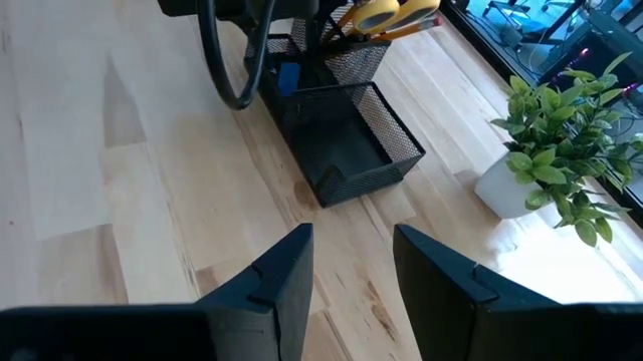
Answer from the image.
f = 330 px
How far in the gripper's pointing direction does the organizer at (356,148) lie beyond the fingertips? 26.1 cm
left or right of the gripper, the blue eraser? left
Gripper-frame vertical error to the blue eraser? up by 4.0 cm
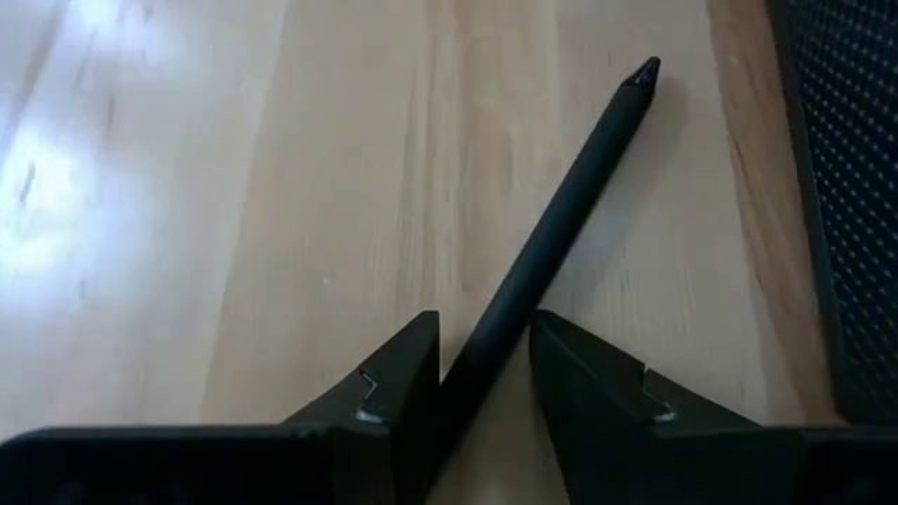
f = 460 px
Gripper-frame vertical error to the dark pencil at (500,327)? up by 0.9 cm
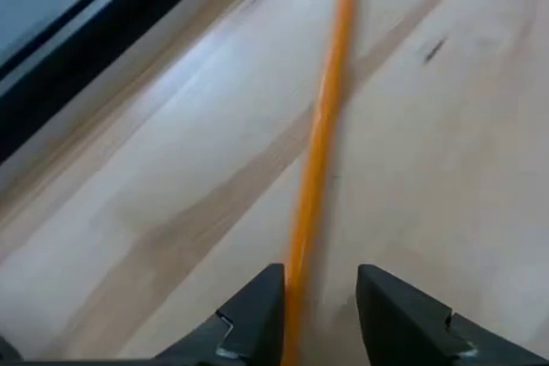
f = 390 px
Gripper-frame vertical error to the thin orange wooden pencil? up by 5.2 cm
